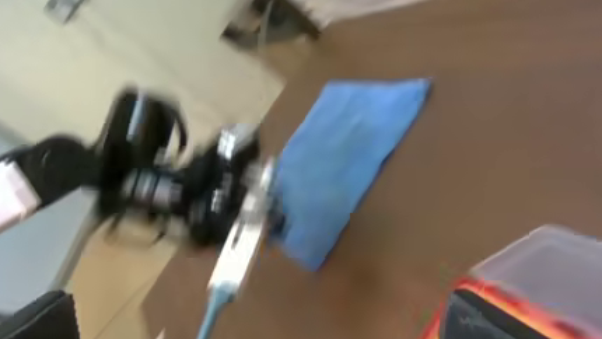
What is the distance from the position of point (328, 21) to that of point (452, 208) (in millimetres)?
759

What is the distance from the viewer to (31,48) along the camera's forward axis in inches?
56.20

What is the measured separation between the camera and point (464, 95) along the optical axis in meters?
0.602

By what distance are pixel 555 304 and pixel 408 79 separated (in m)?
0.428

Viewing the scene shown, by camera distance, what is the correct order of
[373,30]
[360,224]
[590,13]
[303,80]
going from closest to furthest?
[590,13], [360,224], [373,30], [303,80]

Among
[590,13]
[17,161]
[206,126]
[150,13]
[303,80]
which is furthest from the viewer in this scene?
[206,126]

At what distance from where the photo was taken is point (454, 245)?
1.592ft

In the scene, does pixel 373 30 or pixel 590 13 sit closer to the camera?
pixel 590 13

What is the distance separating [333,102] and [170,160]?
1.530 feet

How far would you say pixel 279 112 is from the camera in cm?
107.1

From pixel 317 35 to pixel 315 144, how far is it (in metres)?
0.435

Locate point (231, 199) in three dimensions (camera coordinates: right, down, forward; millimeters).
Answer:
(-66, 28, 429)

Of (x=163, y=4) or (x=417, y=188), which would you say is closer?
(x=417, y=188)

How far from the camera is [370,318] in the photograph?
20.32 inches

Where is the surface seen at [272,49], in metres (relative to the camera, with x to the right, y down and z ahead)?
(-0.109, -0.444, 1.687)

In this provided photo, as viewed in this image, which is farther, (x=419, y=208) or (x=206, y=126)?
(x=206, y=126)

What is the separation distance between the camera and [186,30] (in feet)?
5.341

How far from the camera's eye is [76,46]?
148.5 centimetres

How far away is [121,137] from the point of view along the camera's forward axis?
0.454 metres

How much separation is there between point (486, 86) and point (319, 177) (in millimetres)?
292

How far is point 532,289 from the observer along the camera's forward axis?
1.306ft

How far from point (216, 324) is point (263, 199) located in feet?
1.359

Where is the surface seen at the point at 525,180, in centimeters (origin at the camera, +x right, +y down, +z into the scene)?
(21.5, 1.0, 46.4)
